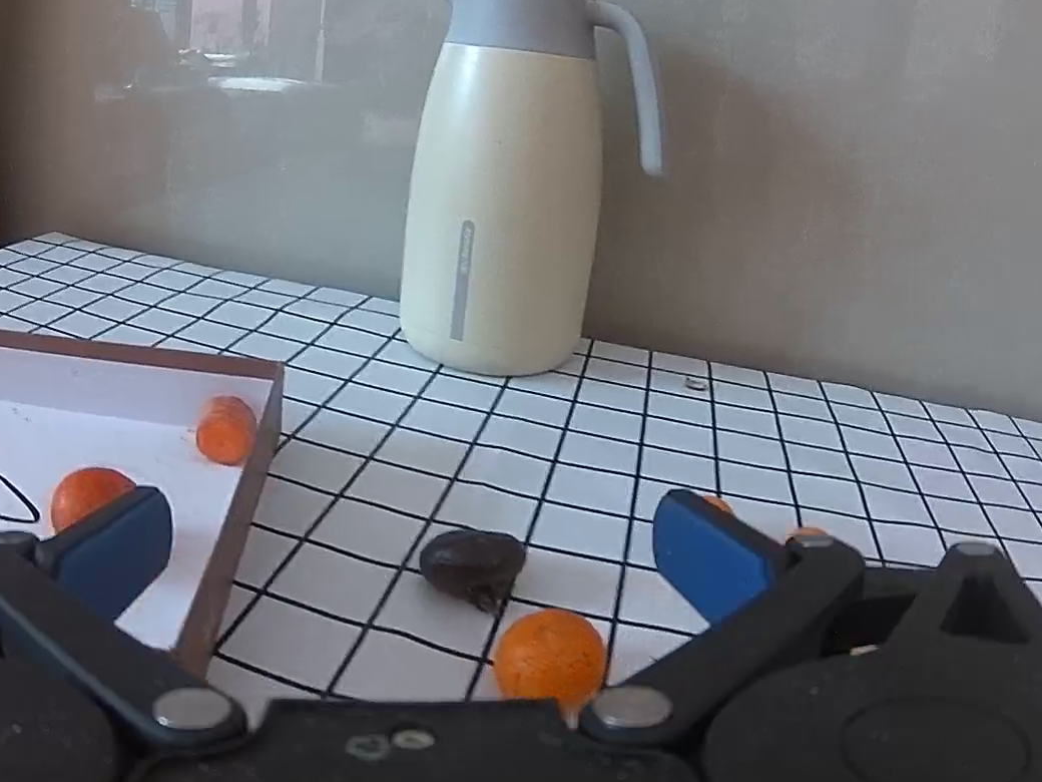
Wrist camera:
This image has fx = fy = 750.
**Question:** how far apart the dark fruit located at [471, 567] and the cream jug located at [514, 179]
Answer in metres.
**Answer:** 0.256 m

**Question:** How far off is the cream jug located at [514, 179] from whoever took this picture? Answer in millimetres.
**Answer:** 457 mm

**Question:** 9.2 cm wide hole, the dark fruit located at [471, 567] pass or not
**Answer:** yes

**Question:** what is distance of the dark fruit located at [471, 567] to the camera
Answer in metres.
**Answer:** 0.285 m

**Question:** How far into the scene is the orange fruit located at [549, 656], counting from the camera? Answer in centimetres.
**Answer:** 22.9 cm

